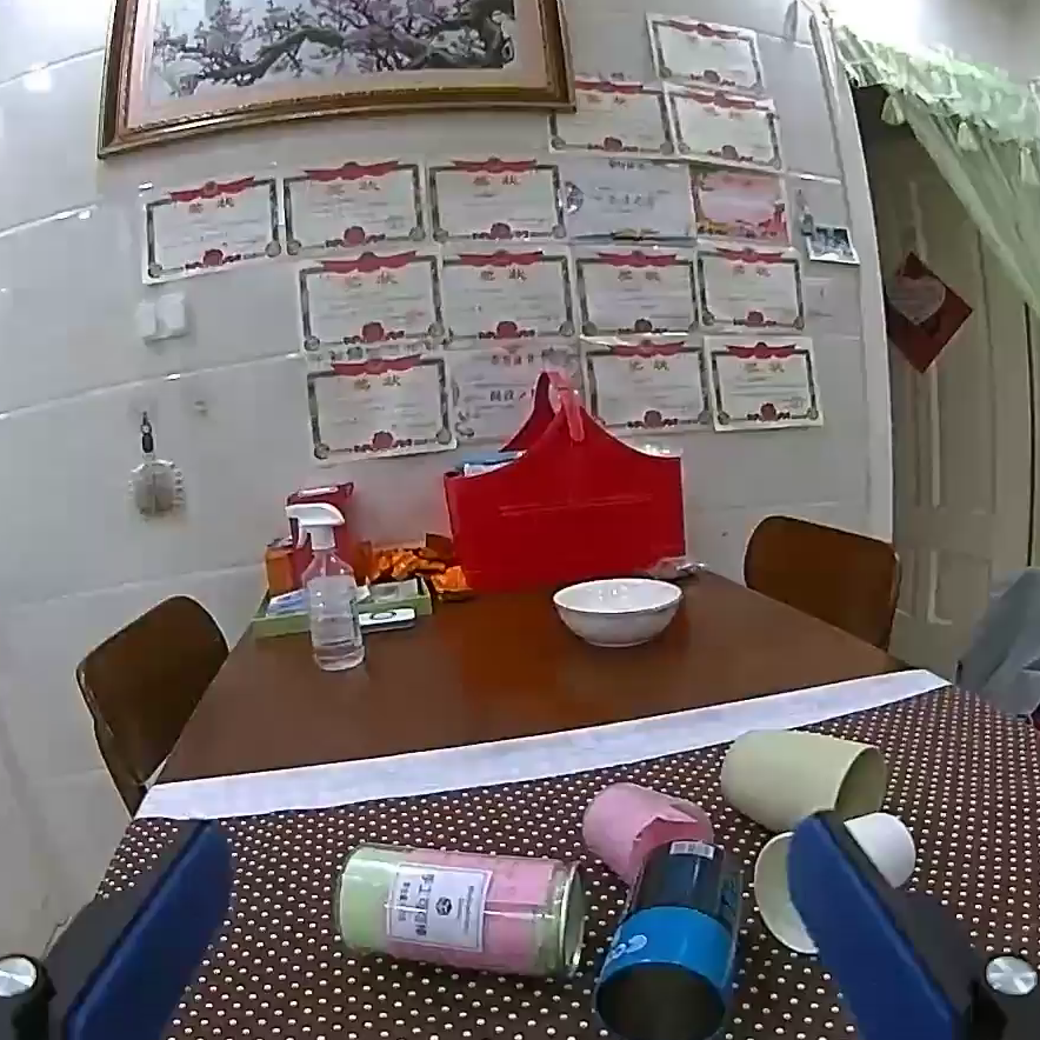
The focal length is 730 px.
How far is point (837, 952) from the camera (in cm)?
9.3
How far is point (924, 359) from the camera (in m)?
2.159
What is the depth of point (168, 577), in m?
1.346
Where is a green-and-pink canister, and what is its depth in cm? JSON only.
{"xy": [460, 911], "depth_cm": 36.9}
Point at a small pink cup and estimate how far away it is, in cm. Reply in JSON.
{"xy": [642, 828], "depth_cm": 43.0}
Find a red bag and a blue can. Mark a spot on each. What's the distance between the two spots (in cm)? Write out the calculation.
Red bag: at (566, 514), depth ≈ 125.9 cm
Blue can: at (672, 950), depth ≈ 30.9 cm
Offset in the image plane ≈ 34.6 cm
Depth offset = 125.9 - 30.9 = 95.0 cm
Straight-line distance = sqrt(offset in the image plane^2 + depth offset^2) = sqrt(34.6^2 + 95.0^2) = 101.1 cm
